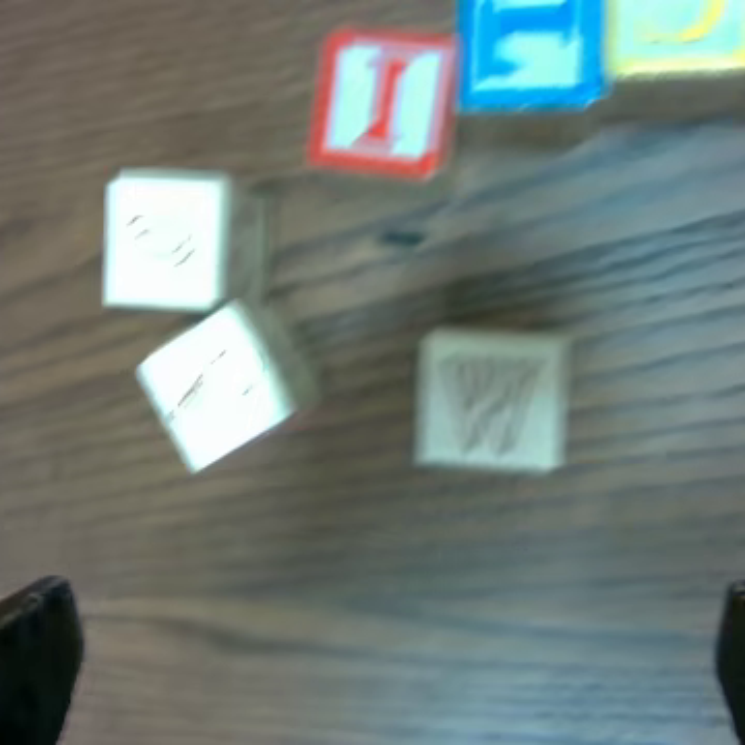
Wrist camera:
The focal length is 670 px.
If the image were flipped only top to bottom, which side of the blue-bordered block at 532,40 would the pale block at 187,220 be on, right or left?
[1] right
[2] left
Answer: [2]
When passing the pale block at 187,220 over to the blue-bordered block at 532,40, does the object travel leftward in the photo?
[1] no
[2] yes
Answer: [1]
